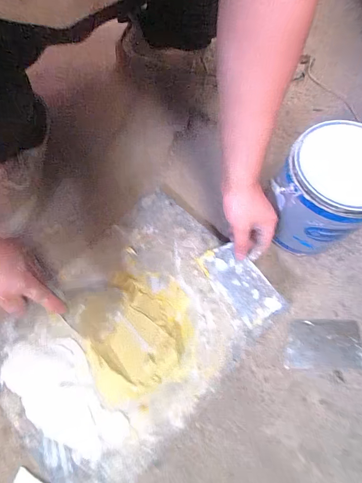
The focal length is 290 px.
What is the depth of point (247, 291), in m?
0.47
